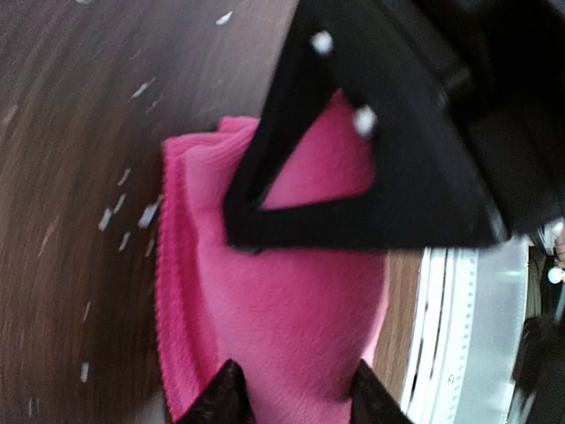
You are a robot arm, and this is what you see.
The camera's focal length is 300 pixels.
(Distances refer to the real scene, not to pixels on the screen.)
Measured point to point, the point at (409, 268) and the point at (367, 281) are 13cm apart.
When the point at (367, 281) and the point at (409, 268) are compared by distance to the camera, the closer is the point at (367, 281).
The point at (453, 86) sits 4cm from the camera.
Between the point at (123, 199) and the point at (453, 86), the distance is 10cm.
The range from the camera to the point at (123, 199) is 9cm.
